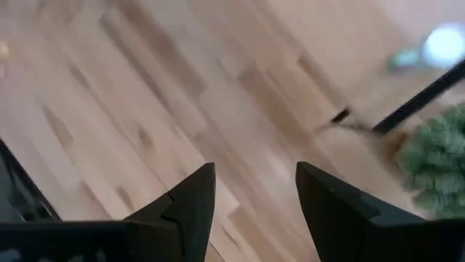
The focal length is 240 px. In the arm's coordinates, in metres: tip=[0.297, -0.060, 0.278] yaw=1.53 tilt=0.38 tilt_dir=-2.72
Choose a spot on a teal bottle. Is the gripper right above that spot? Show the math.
Teal bottle: pixel (436, 47)
Spot straight below the gripper: (275, 138)
Offset right in the picture: about 0.237 m
Offset up in the picture: about 0.140 m
Picture right, in the arm's axes = (cos(yaw), sin(yaw)) = (cos(1.53), sin(1.53)) = (0.041, 0.999)
Picture up, in the arm's axes = (-sin(yaw), cos(yaw)) = (-0.999, 0.041)
Move = offset right * picture right + offset up * picture up = 0.237 * (0.041, 0.999) + 0.140 * (-0.999, 0.041) = (-0.130, 0.243) m
New position = tip + move = (0.297, -0.060) + (-0.130, 0.243) = (0.167, 0.183) m
Length of the move = sqrt((-0.130)^2 + 0.243^2) = 0.276 m
Lined up (within 0.02 m)? 0.276 >= 0.02, so no
